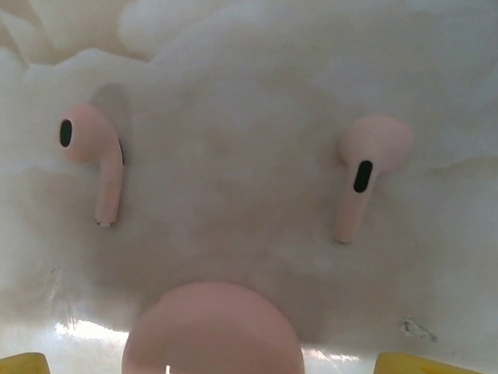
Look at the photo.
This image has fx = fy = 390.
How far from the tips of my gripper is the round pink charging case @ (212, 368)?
0.6 cm
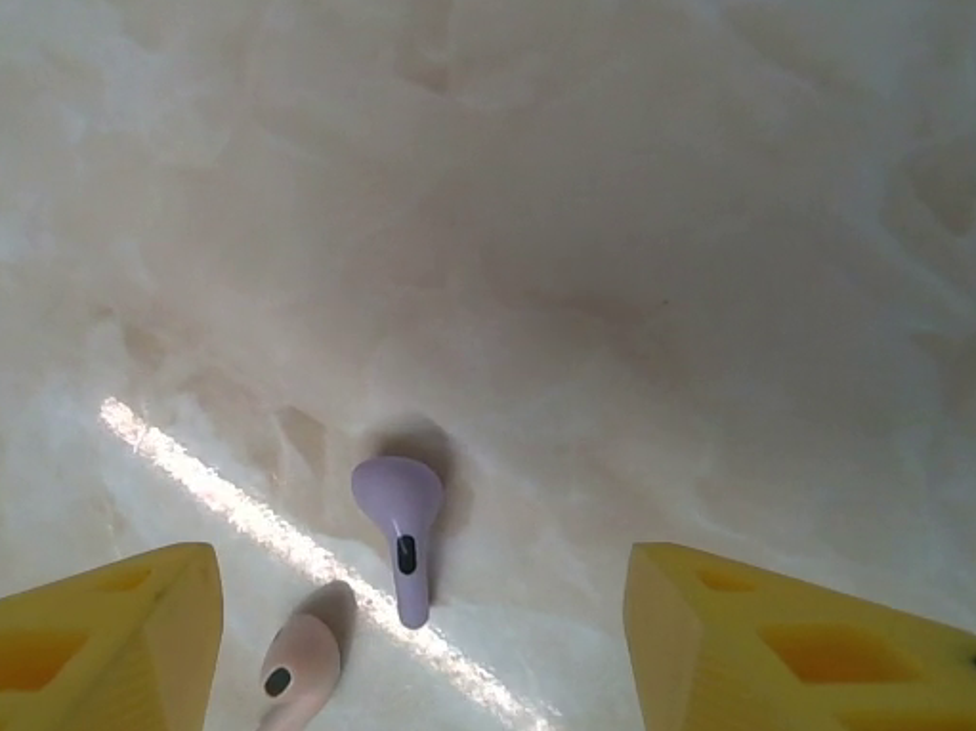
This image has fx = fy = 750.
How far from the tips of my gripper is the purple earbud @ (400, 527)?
3.5 cm
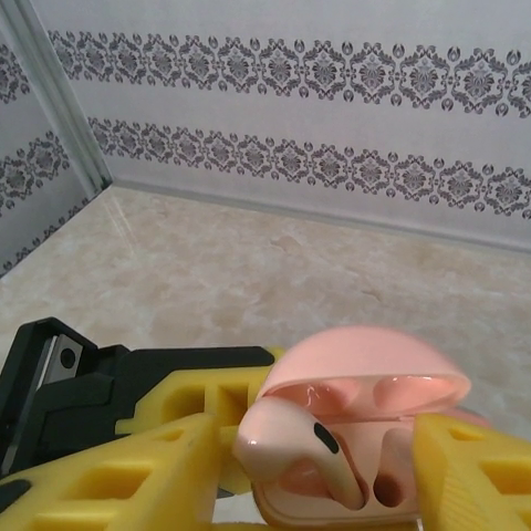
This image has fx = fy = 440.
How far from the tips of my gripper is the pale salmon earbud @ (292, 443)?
1.5 cm
